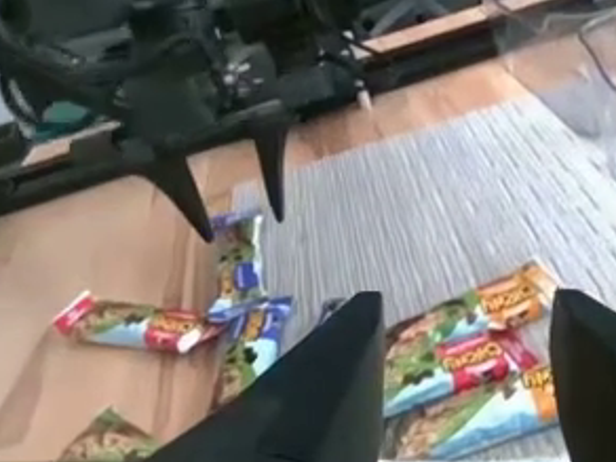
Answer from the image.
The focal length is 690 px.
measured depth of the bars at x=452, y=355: 14.0 inches
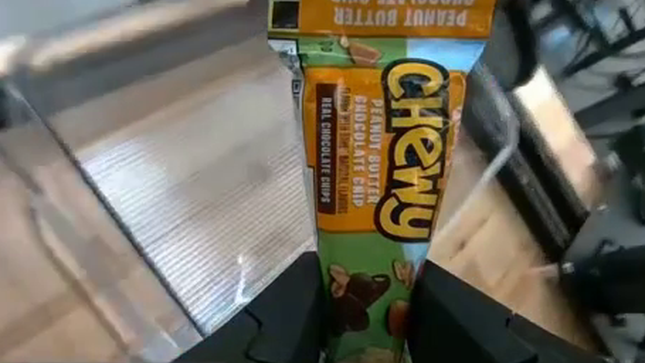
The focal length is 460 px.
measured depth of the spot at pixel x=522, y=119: 18.0 inches
